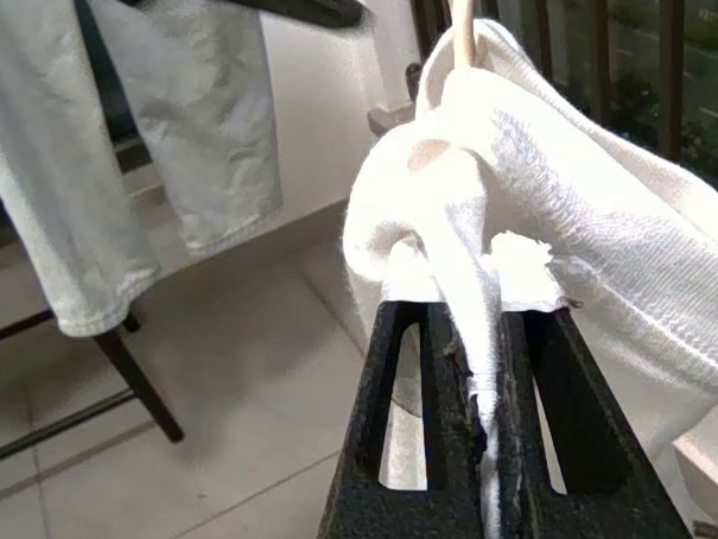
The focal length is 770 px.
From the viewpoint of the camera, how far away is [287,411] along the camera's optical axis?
4.429 ft

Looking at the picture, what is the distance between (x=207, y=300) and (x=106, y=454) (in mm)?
418

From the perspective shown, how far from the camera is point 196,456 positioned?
1317 mm

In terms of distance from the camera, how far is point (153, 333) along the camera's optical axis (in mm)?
1639

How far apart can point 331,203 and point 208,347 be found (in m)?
0.424

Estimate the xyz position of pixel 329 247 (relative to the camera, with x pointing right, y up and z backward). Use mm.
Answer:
(-64, 48, -1738)

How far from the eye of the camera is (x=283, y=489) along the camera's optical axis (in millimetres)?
1204

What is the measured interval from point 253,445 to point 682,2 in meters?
0.928

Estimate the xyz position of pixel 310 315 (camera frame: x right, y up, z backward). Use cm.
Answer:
(-9.6, -9.3, -155.4)

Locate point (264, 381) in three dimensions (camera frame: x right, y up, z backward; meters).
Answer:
(-0.173, -0.208, -1.428)

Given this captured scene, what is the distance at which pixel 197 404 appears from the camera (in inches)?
56.03

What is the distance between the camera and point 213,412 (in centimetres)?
139.6

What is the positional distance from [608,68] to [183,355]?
974 mm

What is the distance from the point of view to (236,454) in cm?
129.9

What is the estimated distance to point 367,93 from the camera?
1620 millimetres

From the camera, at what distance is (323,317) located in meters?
1.538
